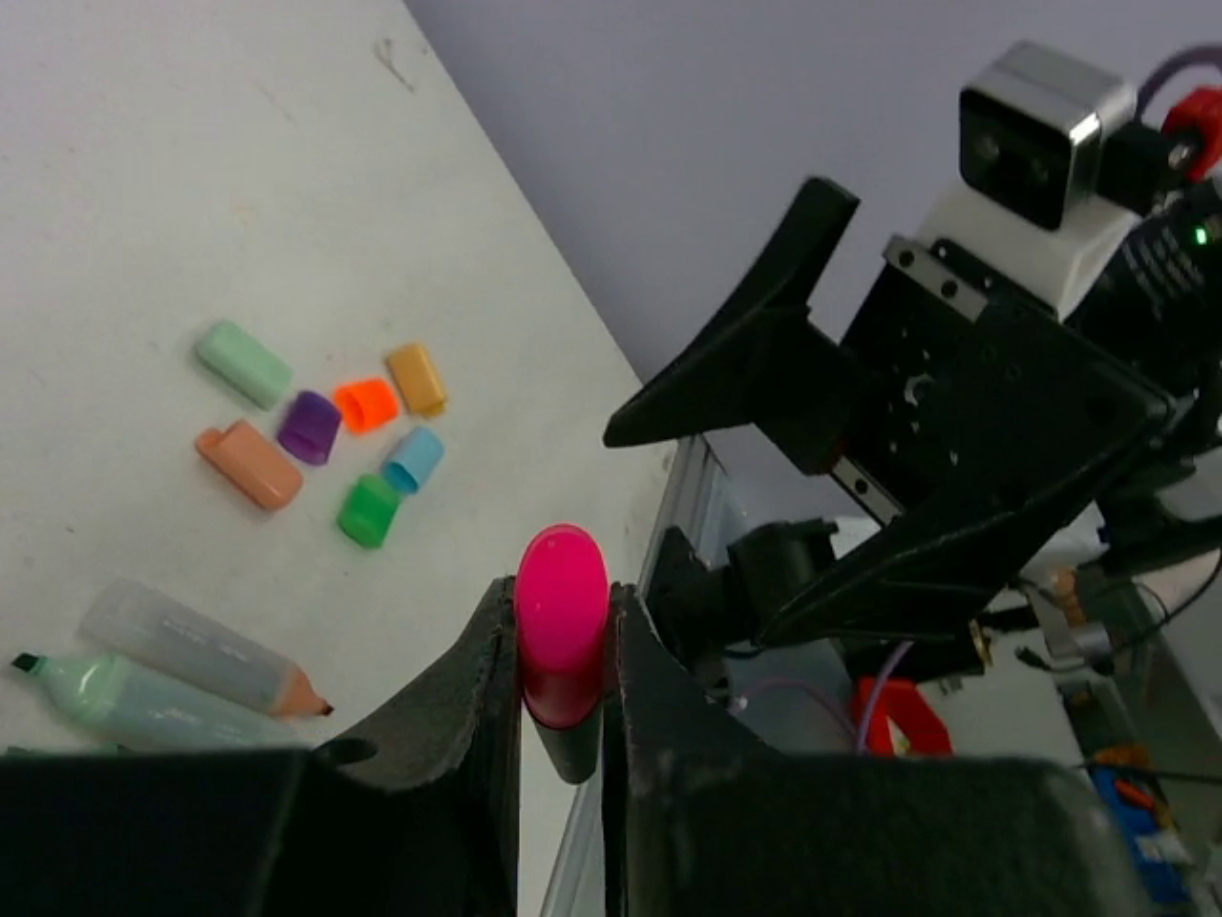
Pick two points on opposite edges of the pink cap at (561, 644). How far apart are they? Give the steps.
Real size ~ 3.5 cm
Edge pixels: (561, 524), (561, 728)
Size in pixels = 728 - 524 = 204 px
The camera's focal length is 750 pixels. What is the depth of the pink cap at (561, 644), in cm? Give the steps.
Distance = focal length * real size / size in pixels = 750 * 3.5 / 204 = 12.9 cm
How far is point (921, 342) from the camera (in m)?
0.26
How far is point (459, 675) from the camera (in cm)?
9.4
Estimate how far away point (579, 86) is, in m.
0.70
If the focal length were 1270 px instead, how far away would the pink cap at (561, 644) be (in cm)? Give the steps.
Distance = focal length * real size / size in pixels = 1270 * 3.5 / 204 = 21.8 cm
